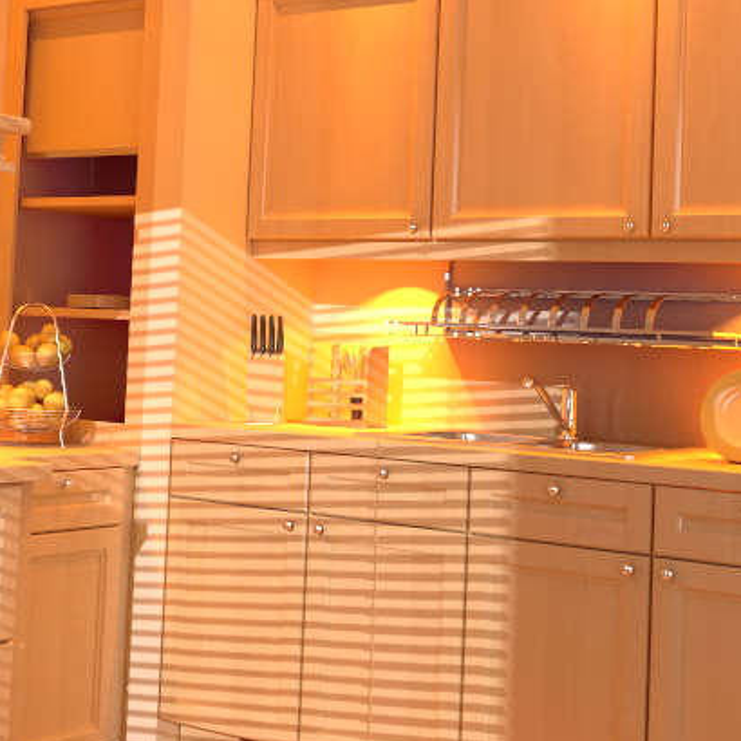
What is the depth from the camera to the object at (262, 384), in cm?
431.0
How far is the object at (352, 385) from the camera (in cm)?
434.9
